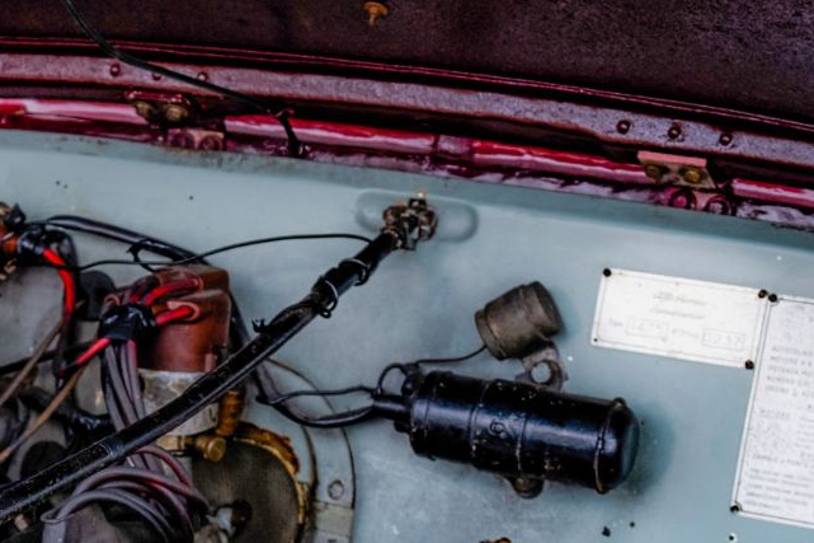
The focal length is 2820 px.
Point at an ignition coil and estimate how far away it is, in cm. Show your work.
Position in the image: (513, 429)
Edges: (375, 399), (635, 453)
Size in the image = sqrt((635 - 375)^2 + (453 - 399)^2) = 266 px
Real size ≈ 14.8 cm
Depth = focal length * real size / size in the image = 2820 * 14.8 / 266 = 156.9 cm
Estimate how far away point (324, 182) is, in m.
1.675
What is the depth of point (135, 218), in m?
1.739
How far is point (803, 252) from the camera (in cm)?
152.1
